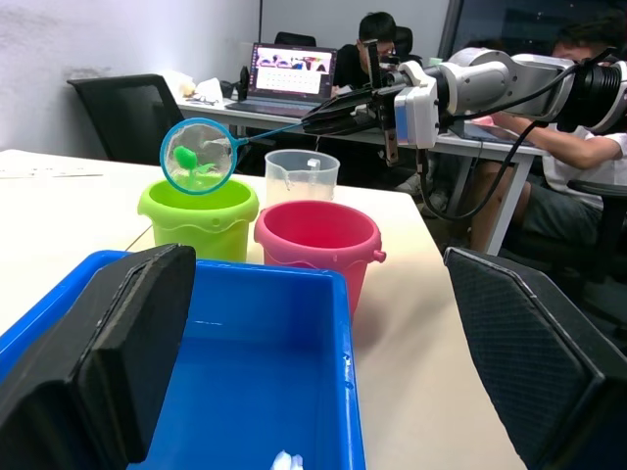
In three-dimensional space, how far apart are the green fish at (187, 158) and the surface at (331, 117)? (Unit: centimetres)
15.0 centimeters
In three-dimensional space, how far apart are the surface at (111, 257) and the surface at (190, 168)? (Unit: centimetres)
12.7 centimeters
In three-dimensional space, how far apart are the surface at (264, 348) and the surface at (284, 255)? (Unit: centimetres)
7.8 centimeters
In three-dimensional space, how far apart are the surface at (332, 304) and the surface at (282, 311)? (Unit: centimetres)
4.8 centimeters
